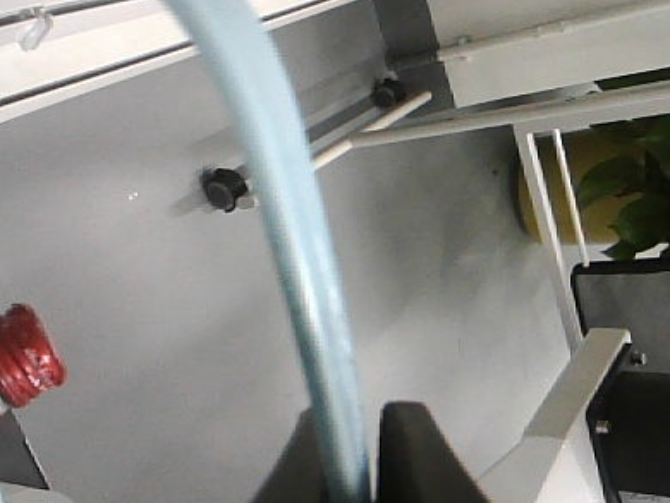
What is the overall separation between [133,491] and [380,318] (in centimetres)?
65.0

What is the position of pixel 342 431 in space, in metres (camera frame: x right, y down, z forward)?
(0.001, 0.020, 0.092)

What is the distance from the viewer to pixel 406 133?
1.410 meters

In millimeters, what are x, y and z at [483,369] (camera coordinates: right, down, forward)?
(355, 284, 2002)

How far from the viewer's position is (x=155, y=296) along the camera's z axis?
1.179 meters

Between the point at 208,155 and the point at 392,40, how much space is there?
537mm

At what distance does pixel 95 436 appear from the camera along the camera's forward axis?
1.094 meters

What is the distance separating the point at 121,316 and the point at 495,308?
116.5cm

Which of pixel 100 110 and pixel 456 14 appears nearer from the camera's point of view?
pixel 100 110

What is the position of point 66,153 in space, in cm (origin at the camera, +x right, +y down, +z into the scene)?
(-33.8, -12.3, 107.6)

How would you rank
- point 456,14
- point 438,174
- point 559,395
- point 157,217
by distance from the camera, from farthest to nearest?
point 438,174 > point 456,14 > point 157,217 > point 559,395

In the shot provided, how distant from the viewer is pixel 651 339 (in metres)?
1.276

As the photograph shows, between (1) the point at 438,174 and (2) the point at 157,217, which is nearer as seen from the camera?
(2) the point at 157,217

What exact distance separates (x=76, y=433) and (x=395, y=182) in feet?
2.899

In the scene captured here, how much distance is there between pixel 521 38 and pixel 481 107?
0.173 metres

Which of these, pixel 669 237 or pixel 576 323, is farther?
pixel 669 237

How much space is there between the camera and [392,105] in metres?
1.586

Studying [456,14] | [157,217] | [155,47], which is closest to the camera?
[155,47]

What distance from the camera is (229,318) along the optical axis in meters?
1.298

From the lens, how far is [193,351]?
4.047 ft

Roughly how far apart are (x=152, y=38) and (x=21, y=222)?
0.881ft

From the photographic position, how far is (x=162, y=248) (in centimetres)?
119.3

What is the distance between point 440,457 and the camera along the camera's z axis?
0.321 ft
